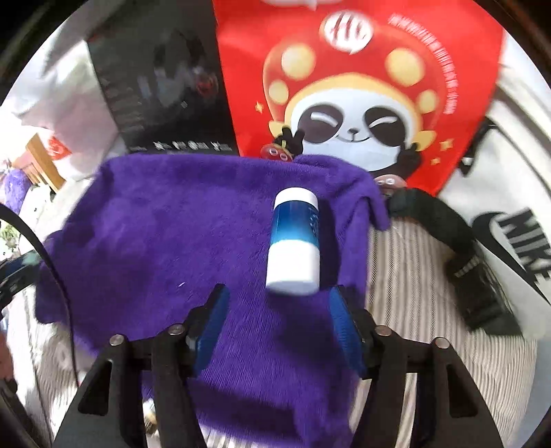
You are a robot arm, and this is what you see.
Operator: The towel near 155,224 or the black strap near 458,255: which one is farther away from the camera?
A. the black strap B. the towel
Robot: B
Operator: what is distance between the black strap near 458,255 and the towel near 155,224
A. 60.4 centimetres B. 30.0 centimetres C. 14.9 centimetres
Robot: B
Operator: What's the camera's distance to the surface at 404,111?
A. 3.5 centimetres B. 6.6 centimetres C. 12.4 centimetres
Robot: C
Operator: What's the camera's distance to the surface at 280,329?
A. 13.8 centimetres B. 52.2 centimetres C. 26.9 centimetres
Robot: A
